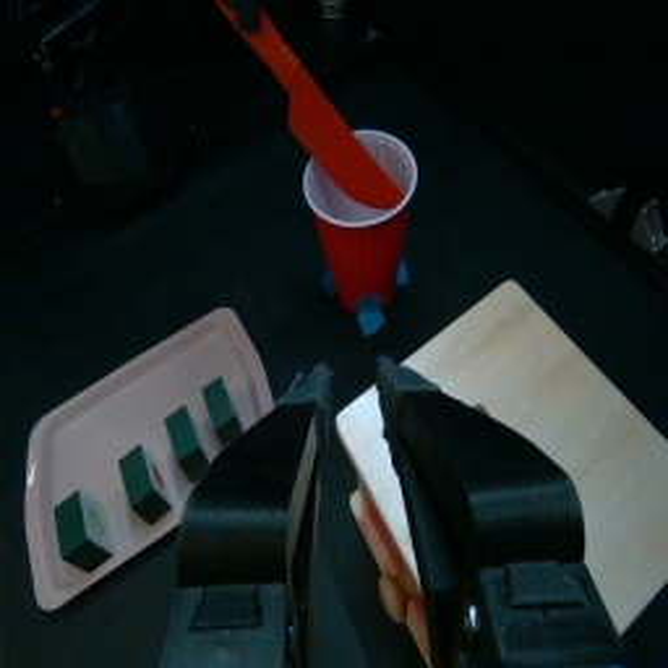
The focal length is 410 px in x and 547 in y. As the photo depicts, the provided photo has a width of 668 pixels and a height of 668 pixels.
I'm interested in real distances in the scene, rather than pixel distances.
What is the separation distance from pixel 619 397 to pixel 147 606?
0.339 metres

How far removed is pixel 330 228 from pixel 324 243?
28 millimetres

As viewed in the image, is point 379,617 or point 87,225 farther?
point 87,225

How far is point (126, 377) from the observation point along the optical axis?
0.403 m

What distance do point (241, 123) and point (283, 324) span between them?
1.039ft

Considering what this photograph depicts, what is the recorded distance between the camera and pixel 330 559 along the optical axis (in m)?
0.305

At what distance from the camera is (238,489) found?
0.253 feet

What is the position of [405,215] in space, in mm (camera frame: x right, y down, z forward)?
(61, -77, 359)

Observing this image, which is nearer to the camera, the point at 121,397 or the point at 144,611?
the point at 144,611

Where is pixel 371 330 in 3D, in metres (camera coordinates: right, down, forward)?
(0.035, -0.002, 0.408)

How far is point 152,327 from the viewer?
0.443 metres

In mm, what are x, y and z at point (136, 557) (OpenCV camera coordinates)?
(-159, 134, 324)

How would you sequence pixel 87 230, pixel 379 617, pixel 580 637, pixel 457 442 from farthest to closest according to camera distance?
pixel 87 230, pixel 379 617, pixel 457 442, pixel 580 637

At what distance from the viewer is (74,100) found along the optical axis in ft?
1.564

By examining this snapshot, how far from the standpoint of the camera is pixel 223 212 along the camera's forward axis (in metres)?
0.530

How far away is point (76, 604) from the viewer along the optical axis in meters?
0.311

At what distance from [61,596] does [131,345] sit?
18.8cm

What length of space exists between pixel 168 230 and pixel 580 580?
53.9 centimetres

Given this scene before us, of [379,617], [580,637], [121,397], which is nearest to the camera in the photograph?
[580,637]

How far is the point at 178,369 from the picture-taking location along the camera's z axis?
1.339 feet

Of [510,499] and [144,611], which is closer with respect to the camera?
[510,499]

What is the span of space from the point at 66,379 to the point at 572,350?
1.512ft

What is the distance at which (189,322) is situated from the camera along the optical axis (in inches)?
17.39
